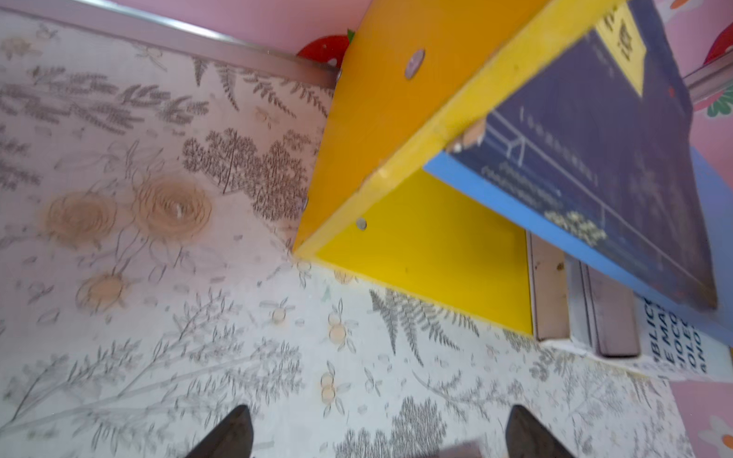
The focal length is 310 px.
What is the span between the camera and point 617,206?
12.4 cm

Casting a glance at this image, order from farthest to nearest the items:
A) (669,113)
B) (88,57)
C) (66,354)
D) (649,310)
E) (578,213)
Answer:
1. (649,310)
2. (88,57)
3. (669,113)
4. (66,354)
5. (578,213)

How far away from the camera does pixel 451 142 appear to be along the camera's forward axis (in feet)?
0.339

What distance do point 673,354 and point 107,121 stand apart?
0.477m

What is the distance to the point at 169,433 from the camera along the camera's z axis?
0.164 metres

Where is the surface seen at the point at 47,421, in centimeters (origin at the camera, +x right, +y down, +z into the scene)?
(-14.5, 8.2, 14.6)

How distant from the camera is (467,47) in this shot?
0.092 meters

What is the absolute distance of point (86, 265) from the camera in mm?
171

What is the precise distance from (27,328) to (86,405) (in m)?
0.043

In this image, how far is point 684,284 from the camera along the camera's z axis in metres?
0.144

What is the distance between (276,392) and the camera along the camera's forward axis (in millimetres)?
192

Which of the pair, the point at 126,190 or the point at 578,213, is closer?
the point at 578,213

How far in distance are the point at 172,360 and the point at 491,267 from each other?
267 mm

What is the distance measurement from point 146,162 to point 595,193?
0.238 metres

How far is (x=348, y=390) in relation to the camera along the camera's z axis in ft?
0.701

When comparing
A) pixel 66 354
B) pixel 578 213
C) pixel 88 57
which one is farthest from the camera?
pixel 88 57

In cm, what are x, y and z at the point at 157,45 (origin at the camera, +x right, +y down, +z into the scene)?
(-14.2, -11.7, 22.7)

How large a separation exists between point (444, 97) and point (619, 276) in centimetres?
13.3

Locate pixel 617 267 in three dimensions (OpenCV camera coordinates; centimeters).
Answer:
(11.8, 1.7, 14.1)

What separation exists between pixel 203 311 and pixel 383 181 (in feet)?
0.440

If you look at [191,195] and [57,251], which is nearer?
[57,251]

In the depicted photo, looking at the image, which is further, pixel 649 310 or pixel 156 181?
pixel 649 310

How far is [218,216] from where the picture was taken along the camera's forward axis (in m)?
0.210
